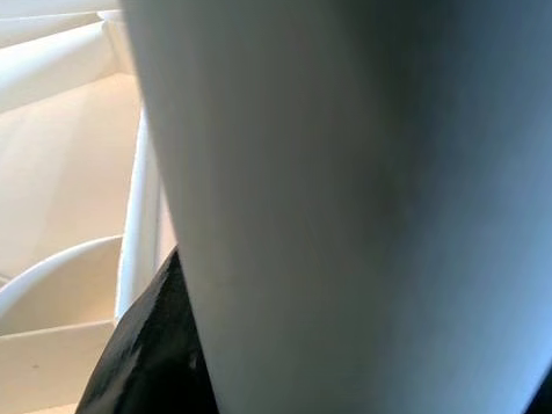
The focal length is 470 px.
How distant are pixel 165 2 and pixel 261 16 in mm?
12

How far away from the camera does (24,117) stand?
0.302 m

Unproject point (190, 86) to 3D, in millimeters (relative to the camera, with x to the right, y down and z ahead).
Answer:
(-9, -13, 52)

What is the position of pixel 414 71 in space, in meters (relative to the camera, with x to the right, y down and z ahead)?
(0.013, -0.013, 0.042)

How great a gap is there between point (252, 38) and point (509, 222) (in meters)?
0.034

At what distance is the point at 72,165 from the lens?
0.262 meters

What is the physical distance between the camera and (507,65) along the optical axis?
42mm

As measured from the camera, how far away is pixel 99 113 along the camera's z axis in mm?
297

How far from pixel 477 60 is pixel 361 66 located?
0.035ft

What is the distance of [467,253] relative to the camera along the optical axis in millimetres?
52

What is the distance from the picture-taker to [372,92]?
44mm

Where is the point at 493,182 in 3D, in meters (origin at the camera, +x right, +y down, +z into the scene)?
(0.023, -0.003, 0.048)

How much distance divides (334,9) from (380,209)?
0.068 ft

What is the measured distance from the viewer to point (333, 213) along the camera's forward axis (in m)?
0.051

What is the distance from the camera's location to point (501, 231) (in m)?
0.051

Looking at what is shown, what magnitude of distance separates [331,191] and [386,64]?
14 millimetres

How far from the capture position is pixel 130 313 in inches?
2.78
